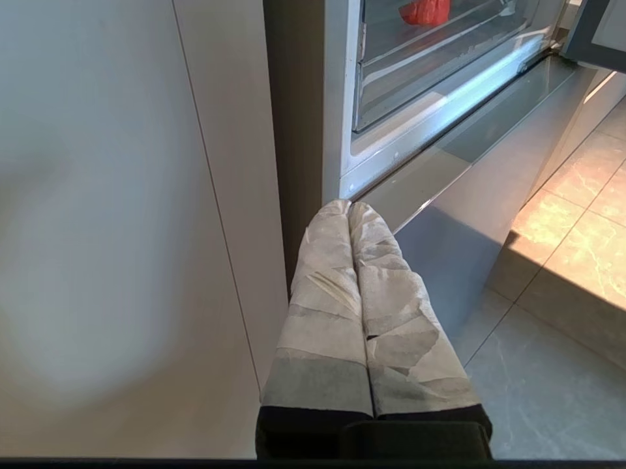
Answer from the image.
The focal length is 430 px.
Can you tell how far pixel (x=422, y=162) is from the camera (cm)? 50.2
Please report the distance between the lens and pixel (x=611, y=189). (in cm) 161.7
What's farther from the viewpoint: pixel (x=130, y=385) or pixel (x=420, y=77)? pixel (x=420, y=77)
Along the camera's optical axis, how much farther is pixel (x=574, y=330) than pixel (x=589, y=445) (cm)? 21.2
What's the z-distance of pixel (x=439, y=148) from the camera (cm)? 52.2
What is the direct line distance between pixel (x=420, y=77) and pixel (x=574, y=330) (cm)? 104.5
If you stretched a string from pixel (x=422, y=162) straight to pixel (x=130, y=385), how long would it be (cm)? 38.3
